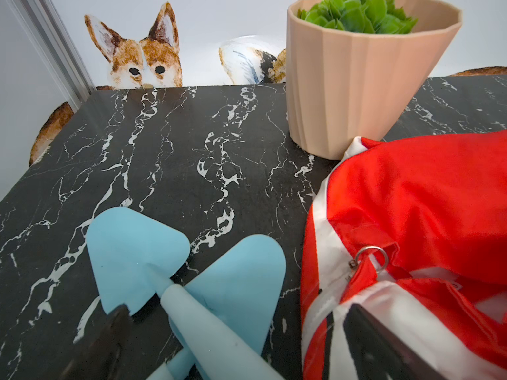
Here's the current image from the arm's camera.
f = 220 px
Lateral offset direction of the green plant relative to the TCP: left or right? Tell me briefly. I'm going with right.
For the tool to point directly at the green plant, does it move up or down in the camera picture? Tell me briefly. Camera frame says up.
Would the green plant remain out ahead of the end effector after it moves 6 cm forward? yep
